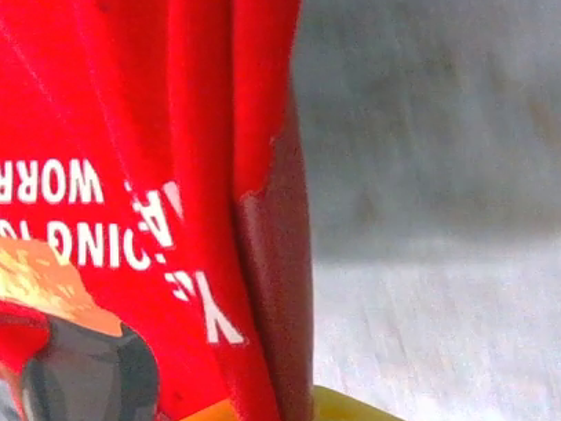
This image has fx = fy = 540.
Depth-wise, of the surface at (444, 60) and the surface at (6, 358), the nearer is the surface at (444, 60).
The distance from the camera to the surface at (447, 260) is 113 mm.
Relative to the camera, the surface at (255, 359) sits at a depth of 61 mm.
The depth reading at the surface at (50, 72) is 92 mm.
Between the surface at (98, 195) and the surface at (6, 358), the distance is 89 mm.
